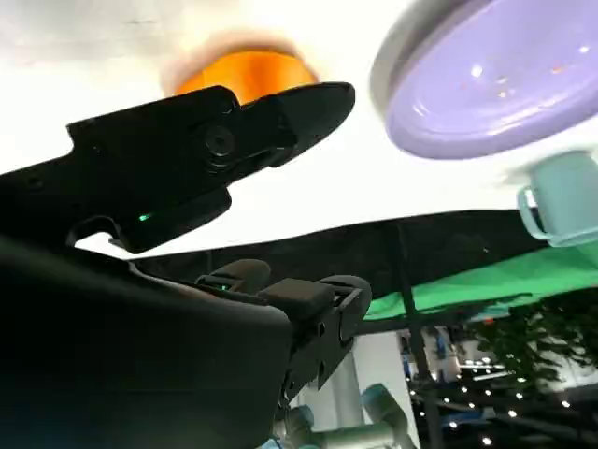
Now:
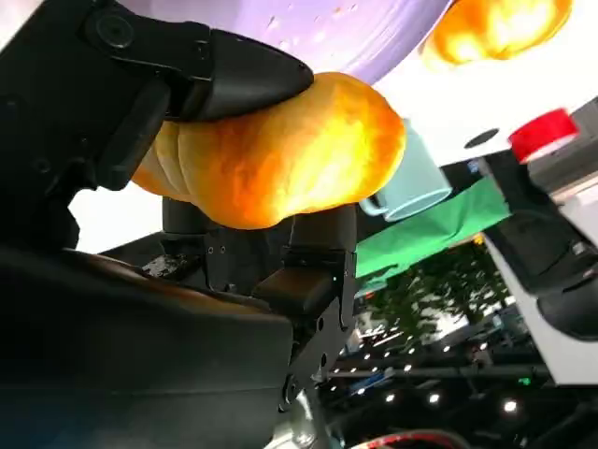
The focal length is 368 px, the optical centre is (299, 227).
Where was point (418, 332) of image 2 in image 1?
[533, 376]
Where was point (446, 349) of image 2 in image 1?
[566, 403]
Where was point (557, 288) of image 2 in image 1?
out of view
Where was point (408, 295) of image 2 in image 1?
[525, 331]
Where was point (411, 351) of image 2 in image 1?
[520, 395]
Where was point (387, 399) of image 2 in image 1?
[484, 442]
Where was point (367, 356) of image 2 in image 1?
[464, 389]
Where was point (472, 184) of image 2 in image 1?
out of view
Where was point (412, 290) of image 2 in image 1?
[531, 327]
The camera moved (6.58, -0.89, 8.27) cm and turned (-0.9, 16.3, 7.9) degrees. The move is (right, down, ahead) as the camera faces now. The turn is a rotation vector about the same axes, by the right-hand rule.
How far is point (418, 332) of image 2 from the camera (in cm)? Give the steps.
Match in image 1: (533, 376)
Lens distortion: small
Without the rotation = (533, 376) rotated by (0.9, -16.3, -7.9) degrees = (420, 328)
Disparity in y = 328 − 332 = -4 px, too small to triangulate
Estimated depth ≈ 444.0 cm
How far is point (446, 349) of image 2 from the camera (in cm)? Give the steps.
Match in image 1: (566, 403)
Lens distortion: small
Without the rotation = (566, 403) rotated by (0.9, -16.3, -7.9) degrees = (447, 345)
Disparity in y = 345 − 349 = -4 px, too small to triangulate
Estimated depth ≈ 490.6 cm
